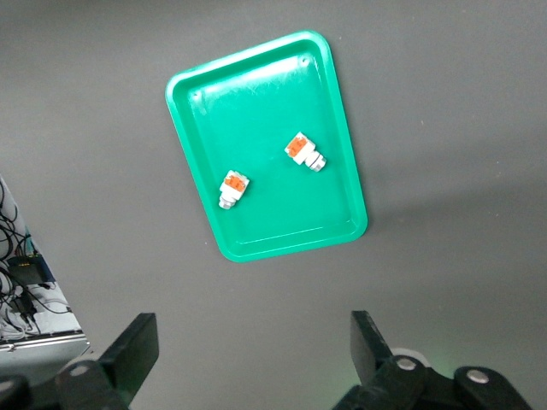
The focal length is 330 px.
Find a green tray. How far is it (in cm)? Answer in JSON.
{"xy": [240, 106], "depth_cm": 53.8}
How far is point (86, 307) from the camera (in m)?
0.73
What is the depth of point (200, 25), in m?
0.51
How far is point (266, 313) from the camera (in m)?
0.66
